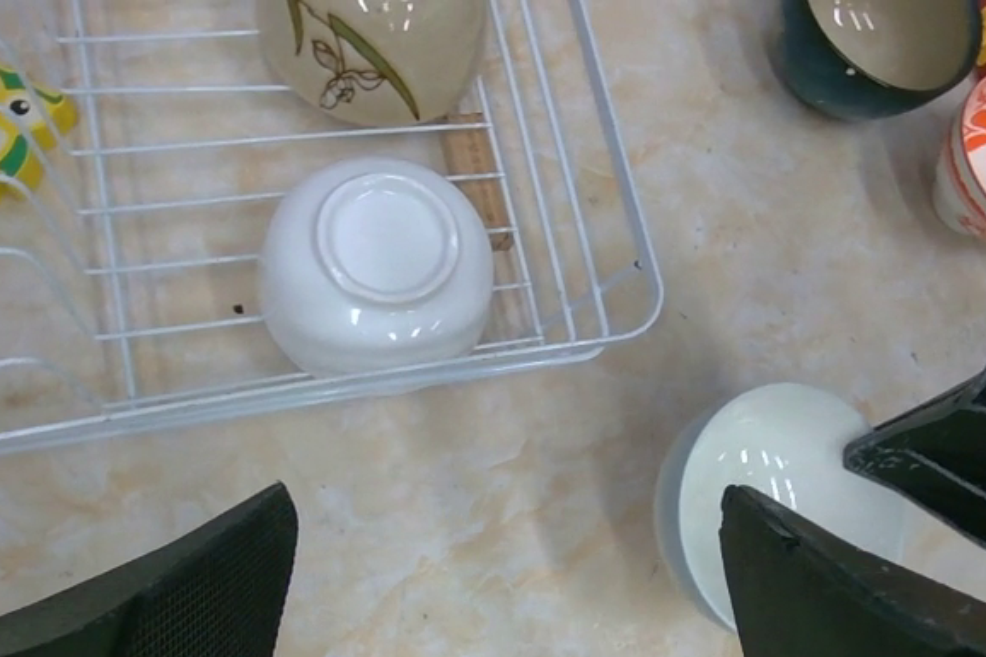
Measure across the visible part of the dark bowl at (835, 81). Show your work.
Physical size ≈ 11.4 cm
Opposite edges: (773, 60), (974, 60)
Apparent size = 974 − 773 = 201 px
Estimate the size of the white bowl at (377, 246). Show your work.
Physical size ≈ 9.8 cm
Opposite edges: (261, 279), (489, 247)
Apparent size = √((489 − 261)² + (279 − 247)²) = 230 px
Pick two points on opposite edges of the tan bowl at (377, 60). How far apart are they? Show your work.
Physical size ≈ 10.4 cm
Opposite edges: (268, 63), (480, 63)
Apparent size = 480 − 268 = 212 px
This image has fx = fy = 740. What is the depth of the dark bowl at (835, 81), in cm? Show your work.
Distance from the camera = focal length × physical size / apparent size = 740 × 11.4 / 201 = 42.0 cm
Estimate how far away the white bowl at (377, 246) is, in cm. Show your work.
Distance from the camera = focal length × physical size / apparent size = 740 × 9.8 / 230 = 31.5 cm
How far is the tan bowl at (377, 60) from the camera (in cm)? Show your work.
Distance from the camera = focal length × physical size / apparent size = 740 × 10.4 / 212 = 36.3 cm
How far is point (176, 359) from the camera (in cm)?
35.2
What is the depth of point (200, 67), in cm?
38.3
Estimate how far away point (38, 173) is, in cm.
34.8
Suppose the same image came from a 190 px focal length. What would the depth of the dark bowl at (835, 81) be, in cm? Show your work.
Distance from the camera = focal length × physical size / apparent size = 190 × 11.4 / 201 = 10.8 cm
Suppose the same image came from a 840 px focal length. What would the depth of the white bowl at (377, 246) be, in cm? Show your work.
Distance from the camera = focal length × physical size / apparent size = 840 × 9.8 / 230 = 35.8 cm
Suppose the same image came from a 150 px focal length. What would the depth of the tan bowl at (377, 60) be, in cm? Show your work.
Distance from the camera = focal length × physical size / apparent size = 150 × 10.4 / 212 = 7.4 cm
